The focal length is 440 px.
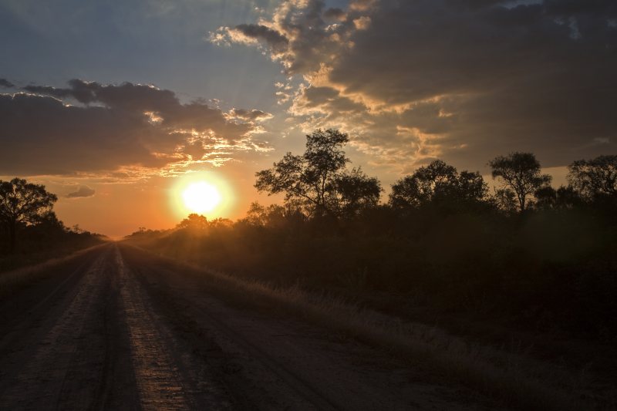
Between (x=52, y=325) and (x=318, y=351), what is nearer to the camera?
(x=318, y=351)

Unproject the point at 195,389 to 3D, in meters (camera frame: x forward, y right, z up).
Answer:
(6.43, -1.64, -2.66)

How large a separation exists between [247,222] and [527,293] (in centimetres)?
5138

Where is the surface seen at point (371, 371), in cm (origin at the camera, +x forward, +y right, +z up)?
(774, 110, -290)

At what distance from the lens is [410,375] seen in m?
7.58

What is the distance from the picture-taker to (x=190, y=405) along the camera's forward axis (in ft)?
19.0

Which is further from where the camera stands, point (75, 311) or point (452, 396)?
point (75, 311)

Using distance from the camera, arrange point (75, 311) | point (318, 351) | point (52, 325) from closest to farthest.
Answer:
point (318, 351) → point (52, 325) → point (75, 311)

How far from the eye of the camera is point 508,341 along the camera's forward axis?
12.9 meters

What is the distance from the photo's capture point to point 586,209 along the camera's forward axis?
1827 centimetres

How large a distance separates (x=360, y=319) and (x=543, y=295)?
596 centimetres

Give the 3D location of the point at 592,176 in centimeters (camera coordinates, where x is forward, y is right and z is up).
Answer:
(4088, 2621, 270)

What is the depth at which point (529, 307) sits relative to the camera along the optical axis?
14242mm

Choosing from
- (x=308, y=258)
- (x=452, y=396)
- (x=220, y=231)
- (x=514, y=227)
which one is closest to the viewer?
(x=452, y=396)

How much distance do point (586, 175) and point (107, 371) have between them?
45.5m

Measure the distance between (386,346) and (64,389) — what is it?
6.01 meters

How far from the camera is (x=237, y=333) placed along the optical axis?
1049cm

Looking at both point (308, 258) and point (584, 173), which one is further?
point (584, 173)

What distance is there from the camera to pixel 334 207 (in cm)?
4231

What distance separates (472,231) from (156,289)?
13.9 meters

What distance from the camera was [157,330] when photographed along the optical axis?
10664 millimetres

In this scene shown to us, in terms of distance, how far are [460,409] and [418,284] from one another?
14795mm

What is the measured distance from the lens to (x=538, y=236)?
615 inches
